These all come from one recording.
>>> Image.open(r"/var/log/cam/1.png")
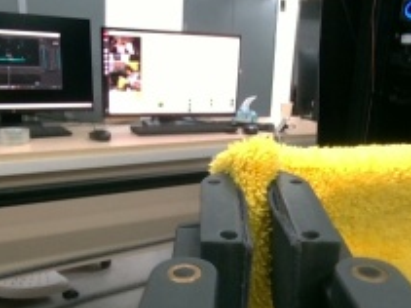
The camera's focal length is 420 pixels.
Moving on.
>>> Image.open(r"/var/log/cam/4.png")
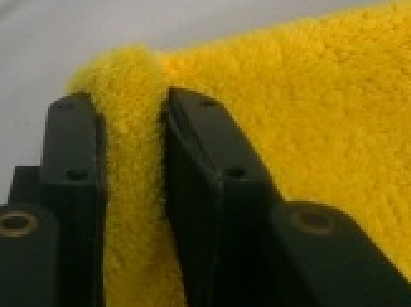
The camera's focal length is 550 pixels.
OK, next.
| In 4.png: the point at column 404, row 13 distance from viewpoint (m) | 0.1 |
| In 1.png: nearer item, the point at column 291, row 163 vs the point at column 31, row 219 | point at column 291, row 163 |
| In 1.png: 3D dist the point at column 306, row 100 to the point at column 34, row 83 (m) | 1.5 |
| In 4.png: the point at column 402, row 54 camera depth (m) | 0.1 |
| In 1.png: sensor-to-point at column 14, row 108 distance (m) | 1.6 |
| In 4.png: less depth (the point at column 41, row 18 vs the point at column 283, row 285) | point at column 283, row 285 |
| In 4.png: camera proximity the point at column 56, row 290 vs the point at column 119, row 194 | point at column 56, row 290 |
